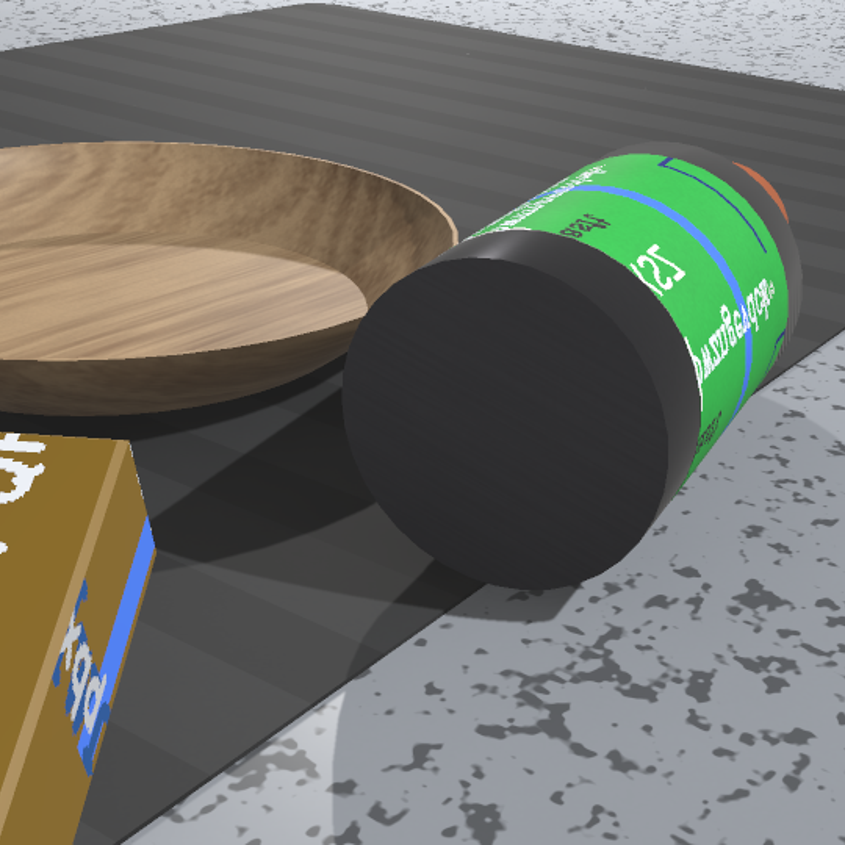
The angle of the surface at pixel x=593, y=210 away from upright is 87 degrees.
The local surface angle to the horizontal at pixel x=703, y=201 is 28 degrees.
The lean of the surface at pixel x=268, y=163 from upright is 34 degrees.
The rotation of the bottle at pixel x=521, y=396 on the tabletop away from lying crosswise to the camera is 63 degrees.
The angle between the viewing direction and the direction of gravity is 65 degrees.
